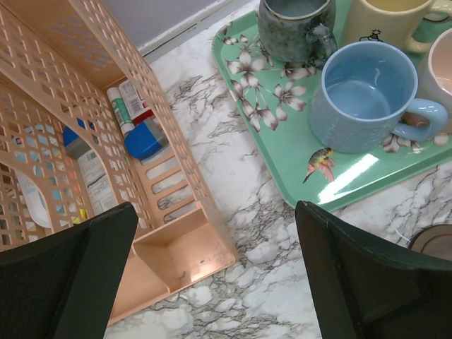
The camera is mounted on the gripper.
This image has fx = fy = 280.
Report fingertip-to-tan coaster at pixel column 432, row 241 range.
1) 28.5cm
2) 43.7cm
1
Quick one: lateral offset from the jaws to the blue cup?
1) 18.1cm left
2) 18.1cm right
2
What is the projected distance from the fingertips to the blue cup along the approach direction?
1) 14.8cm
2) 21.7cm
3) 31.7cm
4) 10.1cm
2
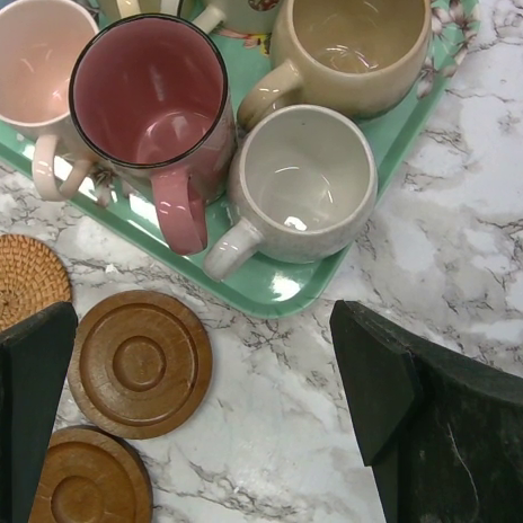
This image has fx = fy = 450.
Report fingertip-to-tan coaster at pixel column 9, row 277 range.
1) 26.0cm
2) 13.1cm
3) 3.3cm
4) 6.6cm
1
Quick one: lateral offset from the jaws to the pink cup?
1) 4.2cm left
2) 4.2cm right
1
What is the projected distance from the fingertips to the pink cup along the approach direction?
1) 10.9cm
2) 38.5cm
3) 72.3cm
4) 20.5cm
4
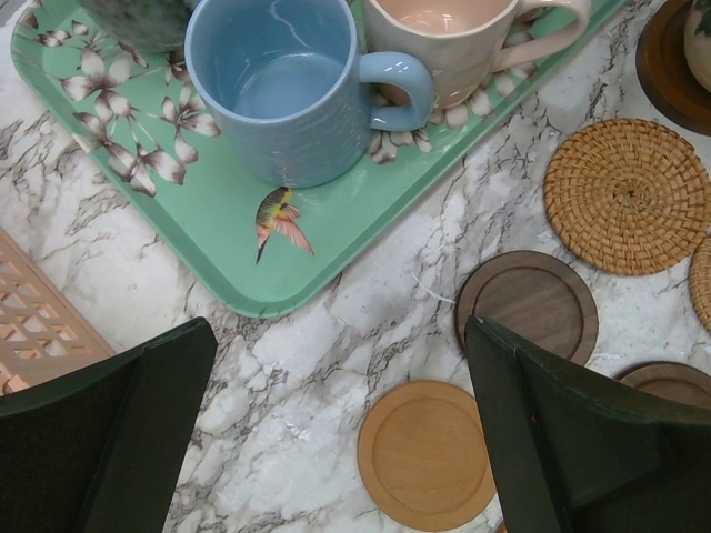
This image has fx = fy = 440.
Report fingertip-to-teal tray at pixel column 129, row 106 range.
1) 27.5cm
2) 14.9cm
1
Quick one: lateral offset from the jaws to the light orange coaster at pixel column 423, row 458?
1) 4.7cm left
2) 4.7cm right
2
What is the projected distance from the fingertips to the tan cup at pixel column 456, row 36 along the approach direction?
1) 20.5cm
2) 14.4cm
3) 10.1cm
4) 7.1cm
2
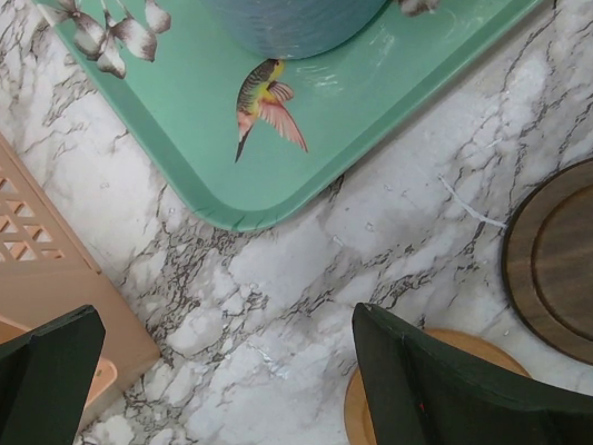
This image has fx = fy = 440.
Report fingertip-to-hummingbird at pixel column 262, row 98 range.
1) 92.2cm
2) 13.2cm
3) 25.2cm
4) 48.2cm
2
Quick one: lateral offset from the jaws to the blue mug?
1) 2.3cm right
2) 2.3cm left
1
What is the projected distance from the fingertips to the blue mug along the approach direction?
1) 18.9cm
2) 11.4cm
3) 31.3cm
2
